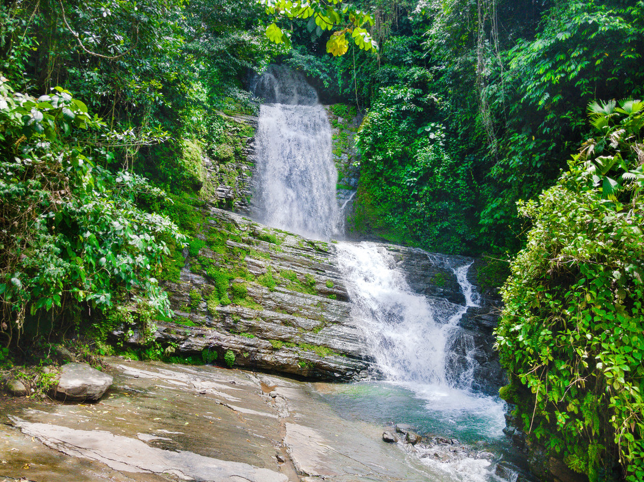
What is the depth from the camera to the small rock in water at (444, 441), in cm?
530.5
